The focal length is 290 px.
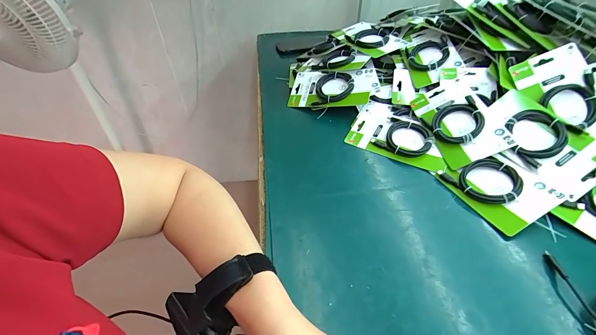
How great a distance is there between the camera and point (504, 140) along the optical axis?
447 mm

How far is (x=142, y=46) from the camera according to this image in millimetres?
1094

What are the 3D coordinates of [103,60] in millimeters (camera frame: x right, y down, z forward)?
(-745, -408, 1107)

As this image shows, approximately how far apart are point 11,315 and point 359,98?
21.87 inches

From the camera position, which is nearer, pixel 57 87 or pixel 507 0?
pixel 507 0

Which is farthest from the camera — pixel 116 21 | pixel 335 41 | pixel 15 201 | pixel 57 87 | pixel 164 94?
pixel 164 94

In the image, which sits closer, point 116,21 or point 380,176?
point 380,176

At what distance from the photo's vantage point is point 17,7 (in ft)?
1.998

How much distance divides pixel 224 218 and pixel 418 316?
23.1 cm

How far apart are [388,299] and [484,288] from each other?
4.49 inches

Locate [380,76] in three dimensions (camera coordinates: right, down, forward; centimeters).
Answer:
(19.0, -20.8, 66.2)

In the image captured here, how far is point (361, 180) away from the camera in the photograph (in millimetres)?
462

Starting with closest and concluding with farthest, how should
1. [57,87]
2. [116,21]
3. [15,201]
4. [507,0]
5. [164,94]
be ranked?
1. [15,201]
2. [507,0]
3. [57,87]
4. [116,21]
5. [164,94]

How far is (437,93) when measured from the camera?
55.5 cm

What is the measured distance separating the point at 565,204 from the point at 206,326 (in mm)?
485

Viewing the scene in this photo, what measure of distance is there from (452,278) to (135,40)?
1.239 metres

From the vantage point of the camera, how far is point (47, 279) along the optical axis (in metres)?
0.179

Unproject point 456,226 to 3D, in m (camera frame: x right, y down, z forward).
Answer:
(0.218, 0.081, 0.397)

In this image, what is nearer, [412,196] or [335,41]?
[412,196]

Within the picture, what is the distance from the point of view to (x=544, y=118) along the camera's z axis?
1.460 ft

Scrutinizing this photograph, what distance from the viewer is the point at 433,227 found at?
15.57 inches

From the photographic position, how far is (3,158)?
0.184 metres
